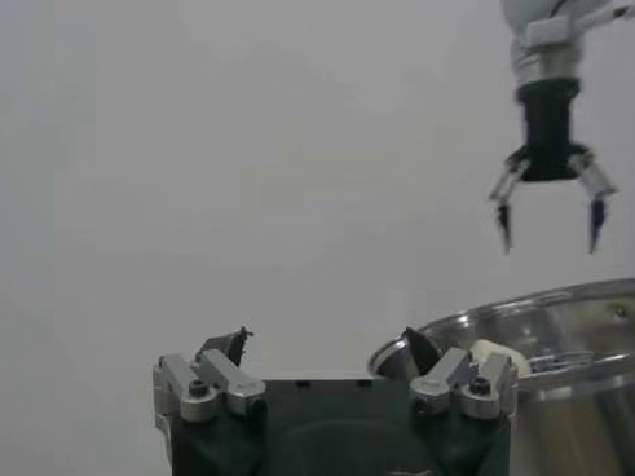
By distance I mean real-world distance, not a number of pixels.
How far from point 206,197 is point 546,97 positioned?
0.464 metres

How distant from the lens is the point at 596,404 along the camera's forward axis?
0.819 ft

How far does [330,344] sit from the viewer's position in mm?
674

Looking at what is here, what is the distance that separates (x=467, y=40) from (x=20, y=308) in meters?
0.828

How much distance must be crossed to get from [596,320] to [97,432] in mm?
669

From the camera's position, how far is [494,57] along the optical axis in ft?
2.440

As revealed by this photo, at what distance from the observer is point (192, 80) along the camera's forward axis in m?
0.646

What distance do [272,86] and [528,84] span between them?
0.372m

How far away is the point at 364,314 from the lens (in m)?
0.686

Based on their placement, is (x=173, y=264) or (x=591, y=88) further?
(x=591, y=88)

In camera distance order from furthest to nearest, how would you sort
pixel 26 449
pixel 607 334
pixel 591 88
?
pixel 591 88 → pixel 26 449 → pixel 607 334

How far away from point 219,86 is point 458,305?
52.3 centimetres

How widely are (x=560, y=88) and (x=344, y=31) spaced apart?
368 millimetres

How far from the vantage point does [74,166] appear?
614 mm

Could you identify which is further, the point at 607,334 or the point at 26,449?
the point at 26,449

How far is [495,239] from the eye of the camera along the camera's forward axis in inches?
28.85

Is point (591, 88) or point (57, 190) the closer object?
point (57, 190)

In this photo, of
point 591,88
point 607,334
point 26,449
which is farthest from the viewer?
point 591,88

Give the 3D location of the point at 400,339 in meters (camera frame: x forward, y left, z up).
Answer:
(0.473, -0.091, -0.112)

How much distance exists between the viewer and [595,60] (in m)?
0.788

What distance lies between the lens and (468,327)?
50.6 centimetres

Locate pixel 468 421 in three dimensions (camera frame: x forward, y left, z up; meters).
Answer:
(0.146, -0.052, -0.063)

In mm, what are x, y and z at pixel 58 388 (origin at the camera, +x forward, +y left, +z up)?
(604, 378, -220)
